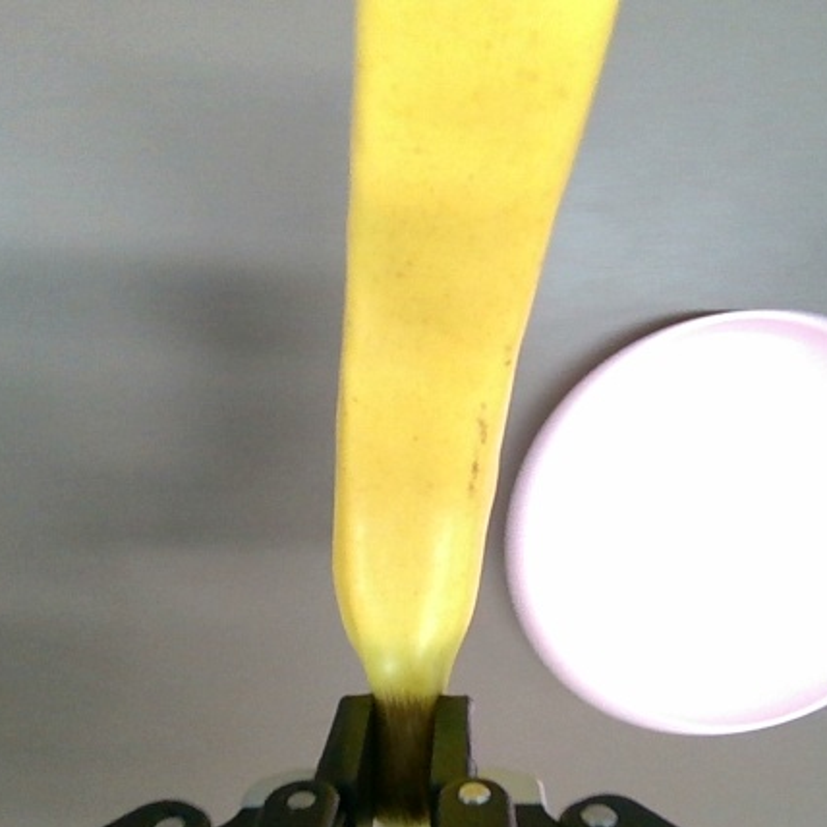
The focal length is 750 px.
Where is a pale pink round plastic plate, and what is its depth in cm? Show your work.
Pixel: (741, 501)
Edges: (735, 313), (735, 731)
Span in the image = 731 - 313 = 418 px
True span ≈ 19.5 cm
Distance = focal length * true span / span in the image = 750 * 19.5 / 418 = 35.0 cm
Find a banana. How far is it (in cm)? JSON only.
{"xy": [474, 87], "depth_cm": 12.5}
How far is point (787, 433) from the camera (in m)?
0.33
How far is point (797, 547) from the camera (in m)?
0.34
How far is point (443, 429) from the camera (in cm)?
15.0
